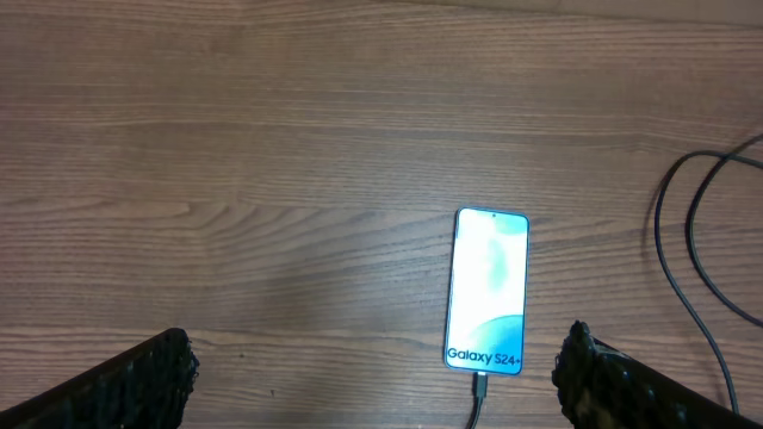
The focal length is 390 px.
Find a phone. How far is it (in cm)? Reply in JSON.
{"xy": [491, 242], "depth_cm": 39.3}
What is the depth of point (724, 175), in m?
0.436
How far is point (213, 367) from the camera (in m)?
0.359
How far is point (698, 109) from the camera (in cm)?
45.2
